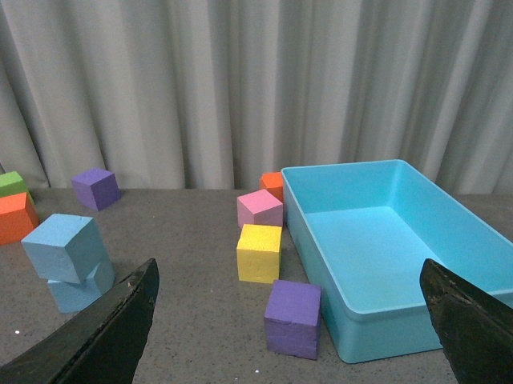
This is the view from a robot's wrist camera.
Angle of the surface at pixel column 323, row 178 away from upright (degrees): 3 degrees
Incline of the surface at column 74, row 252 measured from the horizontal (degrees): 89 degrees
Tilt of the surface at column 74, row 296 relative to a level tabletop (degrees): 89 degrees
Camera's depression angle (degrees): 30 degrees
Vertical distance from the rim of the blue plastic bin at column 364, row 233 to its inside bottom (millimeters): 98 millimeters
